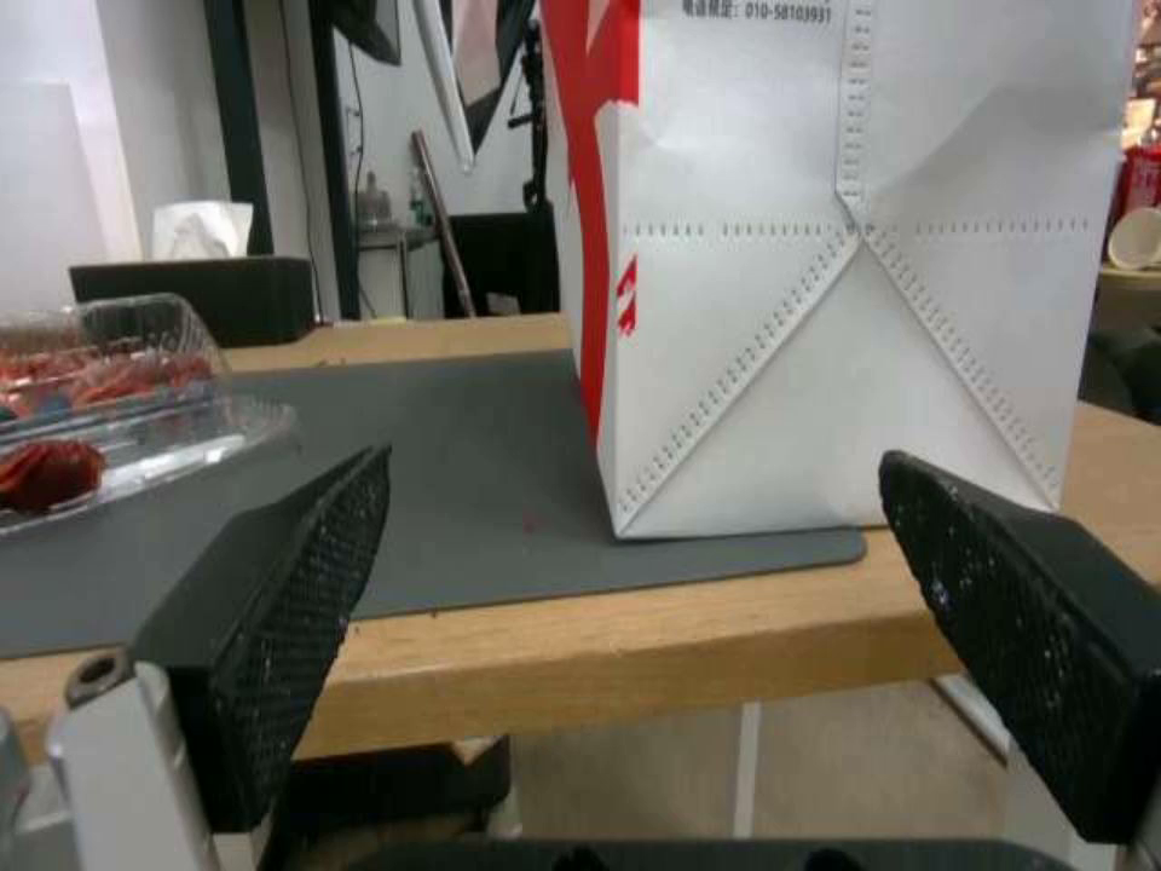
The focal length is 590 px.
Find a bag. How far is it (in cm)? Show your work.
Location: (821, 269)
Opposite edges: (610, 269), (1097, 269)
Size in the image = 1097 − 610 = 487 px
Actual size ≈ 19.7 cm
Depth = focal length × actual size ÷ size in the image = 590 × 19.7 ÷ 487 = 23.9 cm
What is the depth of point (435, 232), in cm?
259.7
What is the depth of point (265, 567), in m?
0.082
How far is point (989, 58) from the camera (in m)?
0.217
